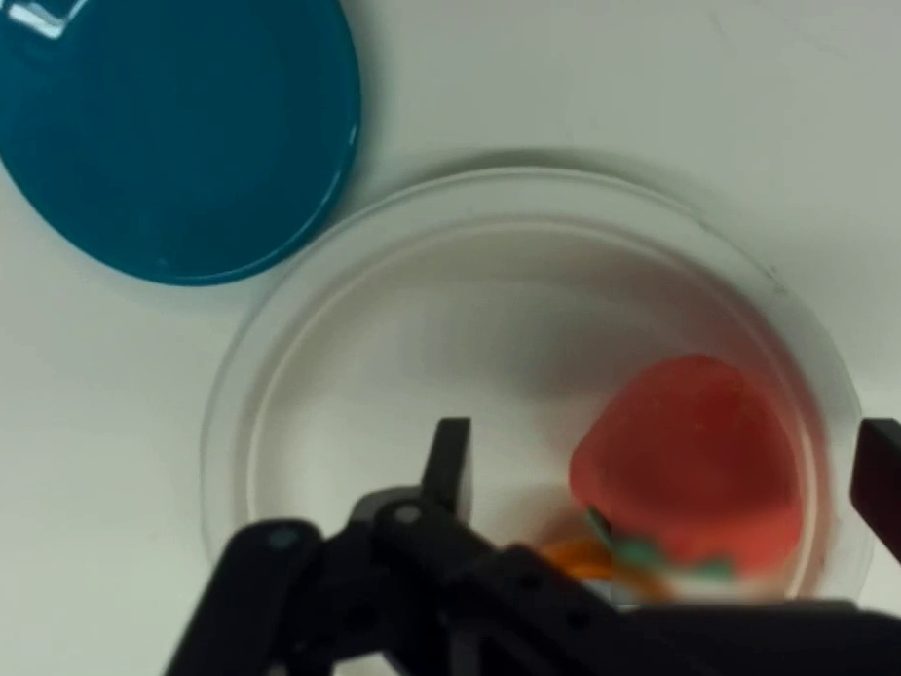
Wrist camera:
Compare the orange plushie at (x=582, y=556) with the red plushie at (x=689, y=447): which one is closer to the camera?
The red plushie.

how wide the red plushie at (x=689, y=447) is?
5.6 centimetres.

